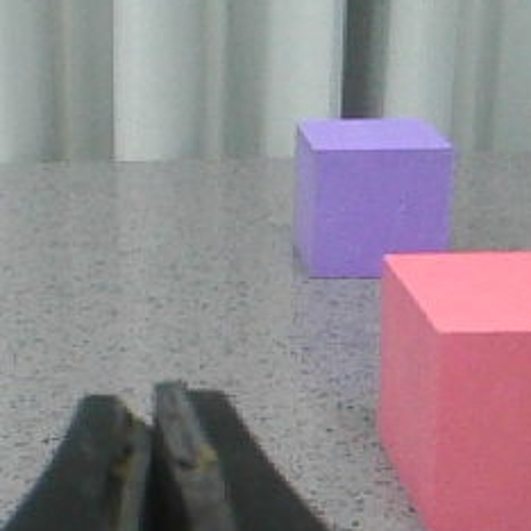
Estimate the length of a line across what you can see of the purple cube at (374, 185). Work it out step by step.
True span: about 7.4 cm
Endpoints: (374, 119), (374, 275)
Apparent span = 275 - 119 = 156 px
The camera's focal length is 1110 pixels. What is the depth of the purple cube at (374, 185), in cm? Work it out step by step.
Distance = focal length * true span / apparent span = 1110 * 7.4 / 156 = 52.7 cm
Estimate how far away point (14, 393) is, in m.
0.39
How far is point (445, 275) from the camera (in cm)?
32.4
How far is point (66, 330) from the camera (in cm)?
44.3
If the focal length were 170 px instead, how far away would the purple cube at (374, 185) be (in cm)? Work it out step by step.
Distance = focal length * true span / apparent span = 170 * 7.4 / 156 = 8.1 cm
